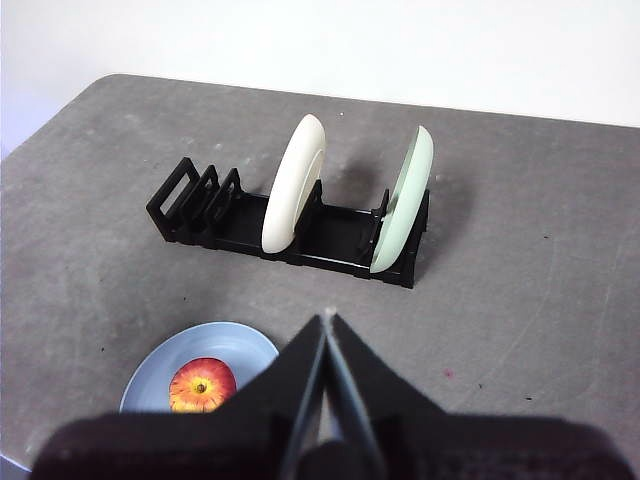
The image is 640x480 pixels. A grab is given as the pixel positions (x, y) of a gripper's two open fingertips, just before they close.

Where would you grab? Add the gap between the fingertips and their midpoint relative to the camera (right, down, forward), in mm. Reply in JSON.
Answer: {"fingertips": [[184, 326], [192, 355]], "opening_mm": 46, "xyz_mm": [-184, 135, 595]}

